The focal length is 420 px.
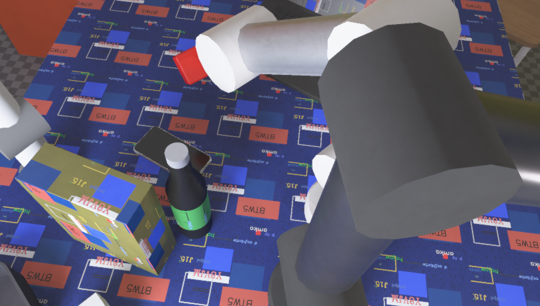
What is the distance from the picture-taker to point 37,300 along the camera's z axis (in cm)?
64.9

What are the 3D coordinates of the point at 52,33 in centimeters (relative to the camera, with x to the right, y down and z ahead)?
(-96.6, -53.2, 185.6)

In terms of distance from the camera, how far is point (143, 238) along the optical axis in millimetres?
567

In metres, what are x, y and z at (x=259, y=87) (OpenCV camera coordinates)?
(-0.023, -0.143, 0.911)

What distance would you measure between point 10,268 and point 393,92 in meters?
0.635

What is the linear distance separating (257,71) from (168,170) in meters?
0.304

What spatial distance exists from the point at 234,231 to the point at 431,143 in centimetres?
53.9

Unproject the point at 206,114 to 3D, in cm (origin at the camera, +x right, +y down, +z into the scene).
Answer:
(-13.1, -7.9, 86.4)

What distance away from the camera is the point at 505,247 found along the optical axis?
73.5 centimetres

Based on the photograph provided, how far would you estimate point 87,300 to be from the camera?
2.001 ft

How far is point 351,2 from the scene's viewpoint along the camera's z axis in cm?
96.9

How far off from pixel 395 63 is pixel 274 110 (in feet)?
2.024

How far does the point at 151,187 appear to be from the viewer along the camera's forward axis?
53.6 centimetres

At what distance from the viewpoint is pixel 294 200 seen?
2.516 feet

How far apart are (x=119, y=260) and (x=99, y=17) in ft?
2.019

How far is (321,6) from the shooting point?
39.66 inches

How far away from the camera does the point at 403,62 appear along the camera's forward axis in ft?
0.865

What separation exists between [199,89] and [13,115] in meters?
0.372
